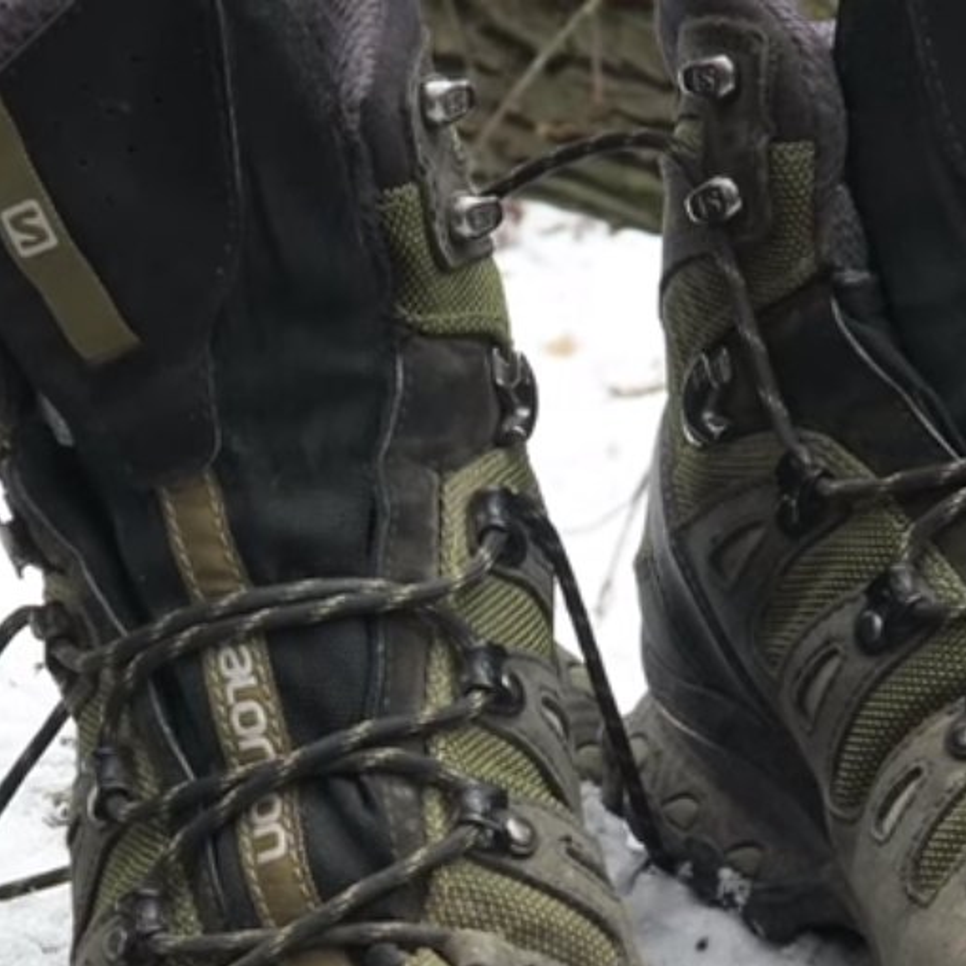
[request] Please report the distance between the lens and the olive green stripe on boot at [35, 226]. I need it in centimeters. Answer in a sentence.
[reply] The range from the camera to the olive green stripe on boot at [35, 226] is 63.1 cm.
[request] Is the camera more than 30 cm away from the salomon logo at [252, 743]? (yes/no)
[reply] yes
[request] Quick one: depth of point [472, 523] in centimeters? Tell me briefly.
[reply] The camera is separated from point [472, 523] by 69.9 cm.
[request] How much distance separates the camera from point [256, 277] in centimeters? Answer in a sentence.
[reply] In this image, the depth of point [256, 277] is roughly 65.3 cm.
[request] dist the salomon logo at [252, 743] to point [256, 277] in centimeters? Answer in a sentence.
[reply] Measured in 3D, the distance from the salomon logo at [252, 743] to point [256, 277] is 8.5 cm.
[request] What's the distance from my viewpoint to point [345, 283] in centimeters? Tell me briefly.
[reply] Along the camera's viewing axis, point [345, 283] is 66.5 cm out.
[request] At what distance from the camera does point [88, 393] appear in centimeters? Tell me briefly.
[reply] The depth of point [88, 393] is 65.1 cm.
